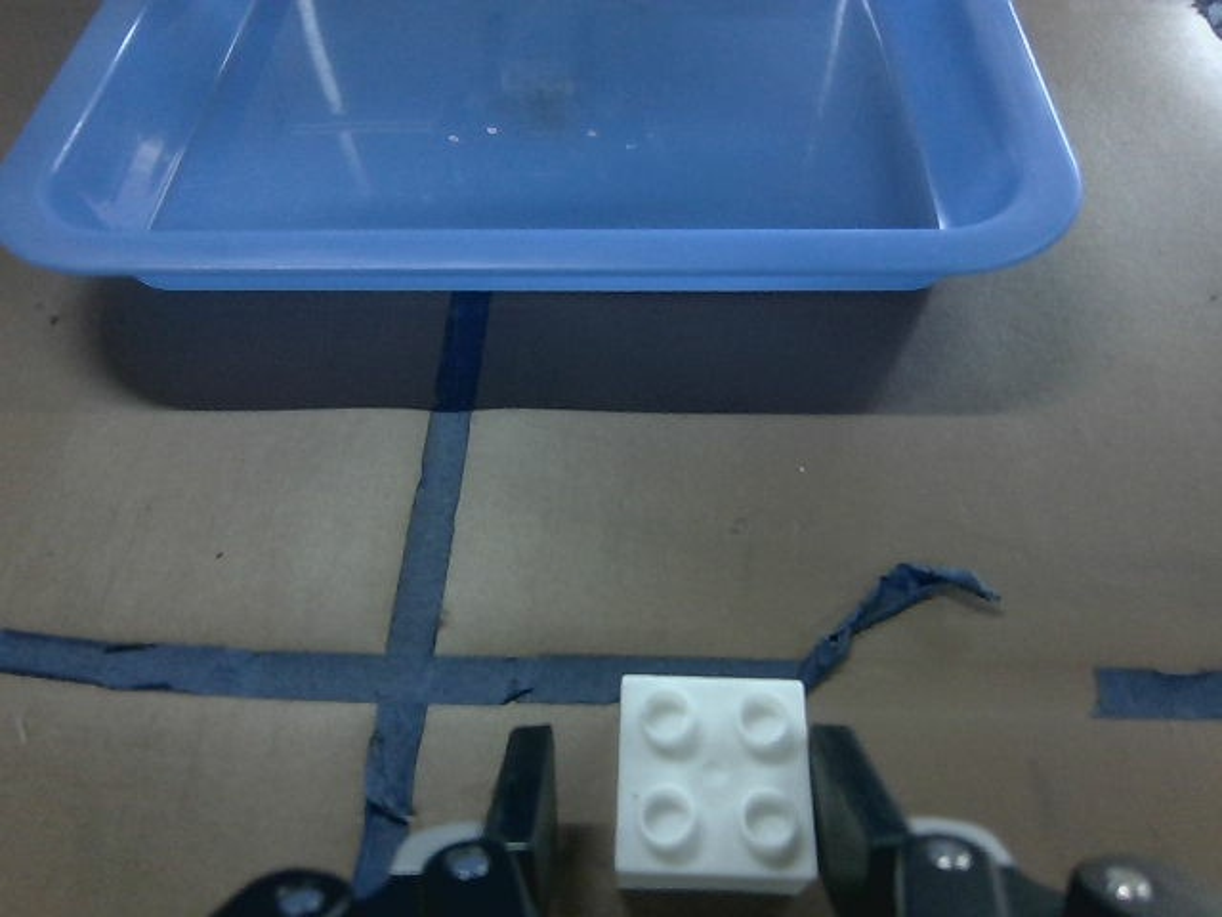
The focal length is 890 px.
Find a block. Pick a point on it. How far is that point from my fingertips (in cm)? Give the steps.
Where the fingertips would meet: at (680, 778), depth ~ 16.0 cm
Block: at (715, 816), depth ~ 14.3 cm
Forward = object depth - fingertip depth = 14.3 - 16.0 = -1.7 cm
Right of the fingertips ~ 0.4 cm
Down from the fingertips ~ 0.0 cm
Straight-line distance = sqrt(forward**2 + right**2 + down**2) = sqrt((-1.7)**2 + 0.4**2 + 0.0**2) = 1.7 cm
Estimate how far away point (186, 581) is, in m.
0.190
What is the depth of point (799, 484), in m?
0.200
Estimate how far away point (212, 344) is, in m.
0.227
